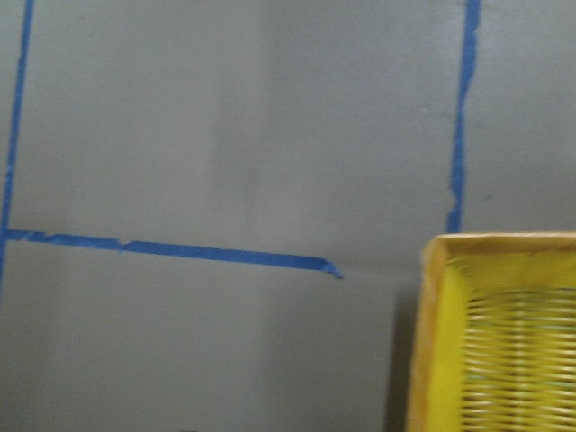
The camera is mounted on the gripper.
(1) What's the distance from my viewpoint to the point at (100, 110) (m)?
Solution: 0.381 m
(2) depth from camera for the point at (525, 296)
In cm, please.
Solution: 27.6 cm
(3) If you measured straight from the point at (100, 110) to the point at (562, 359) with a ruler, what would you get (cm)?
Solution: 41.4 cm
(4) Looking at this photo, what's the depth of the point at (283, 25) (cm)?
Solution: 34.3 cm
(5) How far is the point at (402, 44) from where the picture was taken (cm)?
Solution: 31.8 cm
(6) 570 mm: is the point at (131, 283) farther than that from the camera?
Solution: nope
